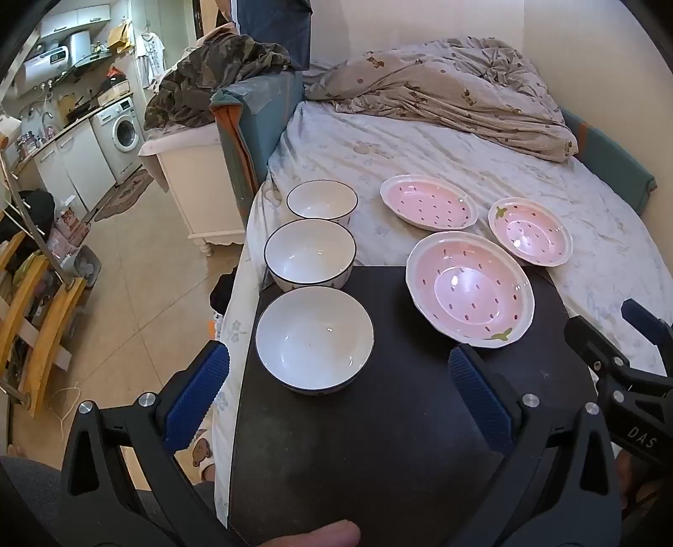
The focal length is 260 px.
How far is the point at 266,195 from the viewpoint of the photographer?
465mm

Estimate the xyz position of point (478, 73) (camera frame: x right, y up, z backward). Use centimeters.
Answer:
(75.9, 106.7, -94.0)

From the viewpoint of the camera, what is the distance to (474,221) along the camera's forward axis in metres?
0.433

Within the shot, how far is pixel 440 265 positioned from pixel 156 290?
3.611ft

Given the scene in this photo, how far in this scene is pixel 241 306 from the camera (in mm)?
332

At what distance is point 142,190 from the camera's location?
157.2 cm

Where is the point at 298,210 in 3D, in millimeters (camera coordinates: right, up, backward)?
(-65, 97, -413)

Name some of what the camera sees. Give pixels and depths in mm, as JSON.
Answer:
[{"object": "bed sheet", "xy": [420, 151], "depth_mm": 645}, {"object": "black board", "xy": [400, 420], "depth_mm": 230}]

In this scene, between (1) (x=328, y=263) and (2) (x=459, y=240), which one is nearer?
(1) (x=328, y=263)

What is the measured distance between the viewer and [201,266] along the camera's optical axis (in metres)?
1.001

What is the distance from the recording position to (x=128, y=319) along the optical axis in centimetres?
82.2

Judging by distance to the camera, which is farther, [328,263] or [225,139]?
[225,139]

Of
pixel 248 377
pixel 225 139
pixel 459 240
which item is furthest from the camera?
pixel 225 139

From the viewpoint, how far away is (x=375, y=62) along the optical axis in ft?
2.798

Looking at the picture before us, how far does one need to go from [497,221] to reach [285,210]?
420 millimetres

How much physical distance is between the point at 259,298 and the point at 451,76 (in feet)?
3.596

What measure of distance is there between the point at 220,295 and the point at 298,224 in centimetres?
35.2

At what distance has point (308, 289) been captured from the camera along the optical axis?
27.0 centimetres
